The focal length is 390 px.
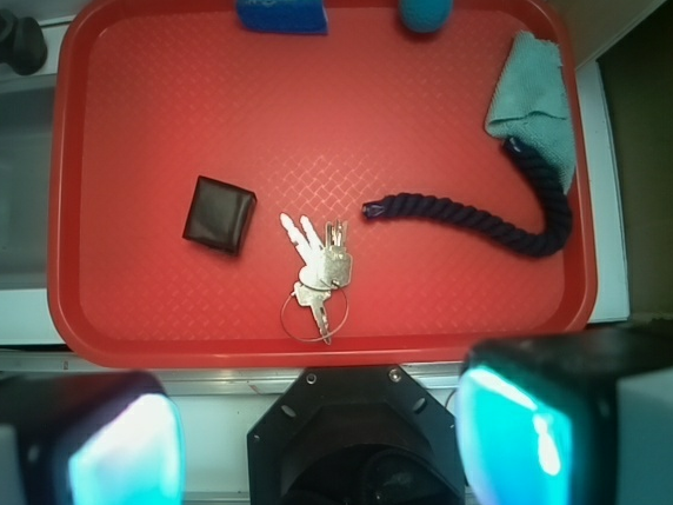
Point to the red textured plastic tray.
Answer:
(140,79)

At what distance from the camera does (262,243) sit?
291mm

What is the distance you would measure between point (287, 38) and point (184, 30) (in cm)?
8.5

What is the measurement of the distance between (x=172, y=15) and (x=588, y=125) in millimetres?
358

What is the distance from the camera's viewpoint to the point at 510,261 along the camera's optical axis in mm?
299

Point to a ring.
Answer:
[315,273]

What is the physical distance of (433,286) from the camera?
0.964 feet

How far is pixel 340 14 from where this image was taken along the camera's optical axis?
31.2 cm

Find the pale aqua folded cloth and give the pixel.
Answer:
(535,95)

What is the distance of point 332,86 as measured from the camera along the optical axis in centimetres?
30.6

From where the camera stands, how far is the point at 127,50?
0.301m

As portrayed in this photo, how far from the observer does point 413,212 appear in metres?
0.293

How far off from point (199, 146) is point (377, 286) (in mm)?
174

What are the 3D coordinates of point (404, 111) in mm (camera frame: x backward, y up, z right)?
(-308, 111, 53)

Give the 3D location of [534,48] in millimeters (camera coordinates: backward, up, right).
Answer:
(-303, 162, 158)

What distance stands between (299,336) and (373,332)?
2.16 inches

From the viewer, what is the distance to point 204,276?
11.28 inches
